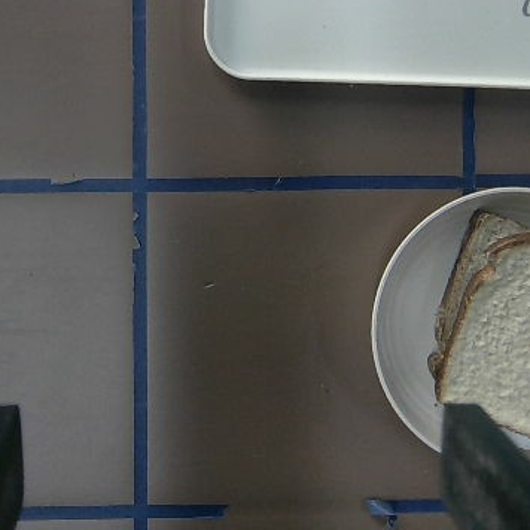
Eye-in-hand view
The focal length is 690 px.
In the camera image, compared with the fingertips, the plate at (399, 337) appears higher.
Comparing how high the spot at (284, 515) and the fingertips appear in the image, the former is lower.
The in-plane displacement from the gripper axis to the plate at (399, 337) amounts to 15.1 centimeters right and 9.5 centimeters down.
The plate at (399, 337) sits 37.3 centimeters from the gripper's fingertips.
